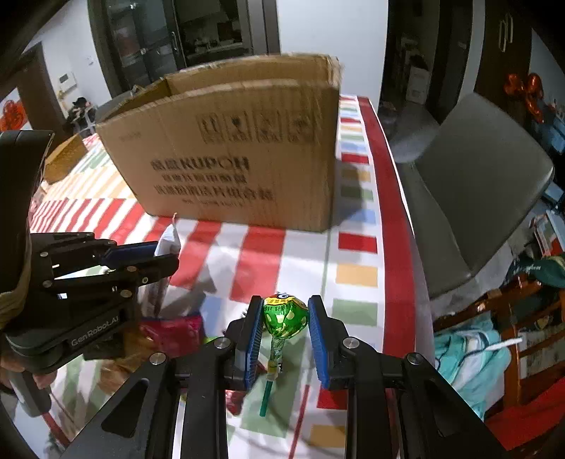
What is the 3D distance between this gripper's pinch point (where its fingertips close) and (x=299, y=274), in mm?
71

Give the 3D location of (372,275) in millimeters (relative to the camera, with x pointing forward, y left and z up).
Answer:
(192, -81, -31)

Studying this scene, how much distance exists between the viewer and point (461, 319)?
21.4cm

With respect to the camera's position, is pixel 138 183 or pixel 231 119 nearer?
pixel 231 119

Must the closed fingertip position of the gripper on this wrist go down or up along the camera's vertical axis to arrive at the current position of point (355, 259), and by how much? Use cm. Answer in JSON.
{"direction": "up", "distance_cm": 2.1}

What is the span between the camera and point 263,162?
0.152 m

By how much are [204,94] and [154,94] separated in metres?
0.184

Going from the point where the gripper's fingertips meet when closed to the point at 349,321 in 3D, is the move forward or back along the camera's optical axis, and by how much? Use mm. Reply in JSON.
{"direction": "forward", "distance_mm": 41}

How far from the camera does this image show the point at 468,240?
415mm

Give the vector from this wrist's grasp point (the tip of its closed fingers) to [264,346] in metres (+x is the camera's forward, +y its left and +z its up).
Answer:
(0.034, 0.018, -0.048)

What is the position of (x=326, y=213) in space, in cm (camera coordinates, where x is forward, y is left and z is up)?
(19.6, -3.7, 2.7)

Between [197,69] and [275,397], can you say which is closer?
[275,397]

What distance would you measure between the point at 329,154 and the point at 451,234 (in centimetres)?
57.2

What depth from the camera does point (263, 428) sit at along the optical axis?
0.408 feet

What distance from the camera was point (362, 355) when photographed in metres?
0.067

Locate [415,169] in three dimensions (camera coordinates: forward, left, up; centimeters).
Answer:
(62.1, -44.5, 25.4)

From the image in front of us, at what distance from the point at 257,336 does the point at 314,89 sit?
13.0 centimetres

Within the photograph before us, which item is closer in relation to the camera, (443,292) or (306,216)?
(306,216)

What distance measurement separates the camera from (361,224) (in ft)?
0.737

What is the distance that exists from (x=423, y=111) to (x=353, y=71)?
2.162 m

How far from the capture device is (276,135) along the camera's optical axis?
131mm

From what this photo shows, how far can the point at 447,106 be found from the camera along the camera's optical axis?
1.676m

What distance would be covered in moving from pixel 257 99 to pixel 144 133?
10.6cm

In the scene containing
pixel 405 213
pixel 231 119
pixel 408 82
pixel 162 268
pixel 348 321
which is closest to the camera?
pixel 231 119

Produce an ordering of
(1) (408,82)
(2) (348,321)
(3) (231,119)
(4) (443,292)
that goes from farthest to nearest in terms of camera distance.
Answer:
(1) (408,82) → (4) (443,292) → (2) (348,321) → (3) (231,119)

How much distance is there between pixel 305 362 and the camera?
155 mm

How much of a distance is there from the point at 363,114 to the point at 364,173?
223 millimetres
